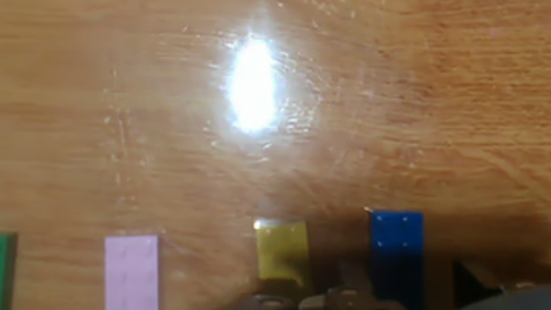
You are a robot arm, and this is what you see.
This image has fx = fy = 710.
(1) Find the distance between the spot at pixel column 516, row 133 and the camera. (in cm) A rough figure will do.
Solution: Approximately 23 cm.
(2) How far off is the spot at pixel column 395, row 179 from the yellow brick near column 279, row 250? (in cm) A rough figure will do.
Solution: That's roughly 4 cm.
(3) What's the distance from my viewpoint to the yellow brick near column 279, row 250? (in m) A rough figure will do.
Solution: Around 0.23 m.
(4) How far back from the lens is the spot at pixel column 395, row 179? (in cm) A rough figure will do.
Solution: 23 cm.
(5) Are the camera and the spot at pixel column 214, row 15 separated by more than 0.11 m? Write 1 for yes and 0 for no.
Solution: 1
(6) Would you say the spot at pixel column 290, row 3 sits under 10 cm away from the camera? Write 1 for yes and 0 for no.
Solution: 0
